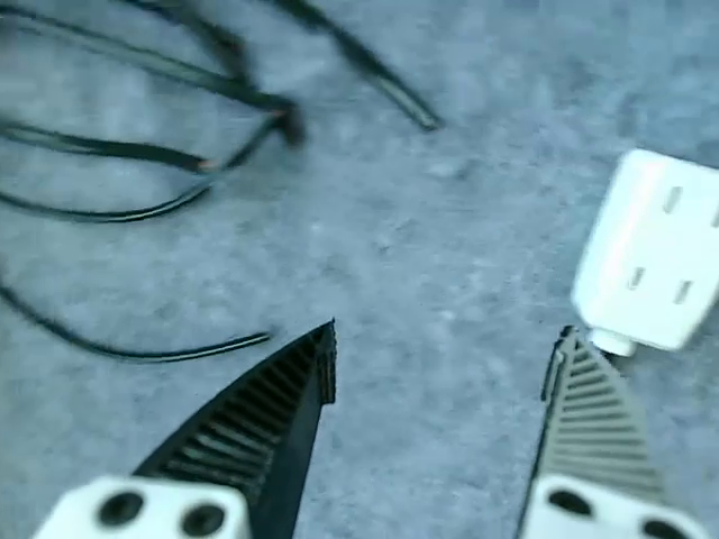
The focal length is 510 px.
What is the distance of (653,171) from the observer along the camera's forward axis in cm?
14.0

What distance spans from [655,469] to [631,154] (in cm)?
9.7

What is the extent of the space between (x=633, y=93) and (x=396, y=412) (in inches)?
5.15

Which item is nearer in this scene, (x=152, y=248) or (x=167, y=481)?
(x=167, y=481)

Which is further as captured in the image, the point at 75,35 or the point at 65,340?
the point at 65,340

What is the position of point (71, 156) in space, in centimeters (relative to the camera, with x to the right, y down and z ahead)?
(-10.8, -4.3, 19.0)

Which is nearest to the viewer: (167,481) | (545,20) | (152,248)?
(167,481)

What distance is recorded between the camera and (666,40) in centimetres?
13.7

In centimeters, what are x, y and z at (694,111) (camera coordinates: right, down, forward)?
(9.2, -4.5, 14.0)

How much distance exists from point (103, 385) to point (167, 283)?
0.201 feet

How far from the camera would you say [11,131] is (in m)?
0.19

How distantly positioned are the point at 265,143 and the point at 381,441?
0.12 meters

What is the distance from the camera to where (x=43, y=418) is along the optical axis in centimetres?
23.3

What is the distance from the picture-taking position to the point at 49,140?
186 mm

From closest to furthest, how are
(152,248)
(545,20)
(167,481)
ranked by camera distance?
(167,481) < (545,20) < (152,248)

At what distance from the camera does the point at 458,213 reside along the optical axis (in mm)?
165

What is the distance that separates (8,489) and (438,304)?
23.8 centimetres

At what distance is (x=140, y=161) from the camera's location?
184 mm

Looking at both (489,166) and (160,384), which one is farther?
(160,384)

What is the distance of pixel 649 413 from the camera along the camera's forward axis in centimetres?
17.1

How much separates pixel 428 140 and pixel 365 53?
33 mm

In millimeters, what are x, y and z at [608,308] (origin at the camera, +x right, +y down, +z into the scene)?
(71, 10, 147)

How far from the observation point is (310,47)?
159mm
